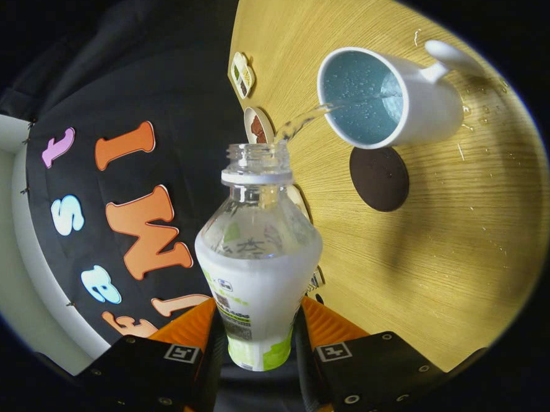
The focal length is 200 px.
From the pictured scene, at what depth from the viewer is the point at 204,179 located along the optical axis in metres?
0.652

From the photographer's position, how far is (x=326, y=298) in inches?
19.75

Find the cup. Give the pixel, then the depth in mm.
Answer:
[389, 98], 146 mm

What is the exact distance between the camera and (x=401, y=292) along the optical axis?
0.223 m

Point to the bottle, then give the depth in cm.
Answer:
[259,253], 7.6 cm

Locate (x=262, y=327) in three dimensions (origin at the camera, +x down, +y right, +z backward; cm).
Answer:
(7.5, -0.6, -9.1)

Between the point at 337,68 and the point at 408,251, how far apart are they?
234 millimetres

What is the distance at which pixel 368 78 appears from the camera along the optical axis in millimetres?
128

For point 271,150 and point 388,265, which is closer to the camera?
point 271,150

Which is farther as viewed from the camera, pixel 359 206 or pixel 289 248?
pixel 359 206

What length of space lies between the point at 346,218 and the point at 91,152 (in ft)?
3.028

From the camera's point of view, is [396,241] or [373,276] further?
[373,276]

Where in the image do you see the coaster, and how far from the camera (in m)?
[379,178], 0.221 m

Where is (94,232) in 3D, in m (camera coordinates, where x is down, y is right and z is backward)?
(0.112, -0.690, -0.546)

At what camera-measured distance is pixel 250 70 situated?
0.377m

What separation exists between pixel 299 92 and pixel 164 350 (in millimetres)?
373

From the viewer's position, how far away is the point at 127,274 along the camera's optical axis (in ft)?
1.895

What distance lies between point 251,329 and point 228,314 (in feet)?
0.057

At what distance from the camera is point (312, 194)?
1.287ft

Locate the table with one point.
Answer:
(445,241)

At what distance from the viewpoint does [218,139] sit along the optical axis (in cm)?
66.0
